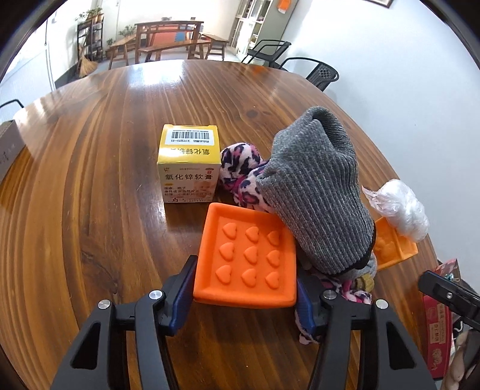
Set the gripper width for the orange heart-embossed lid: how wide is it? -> 53 mm.
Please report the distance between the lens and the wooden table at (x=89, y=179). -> 145 mm.
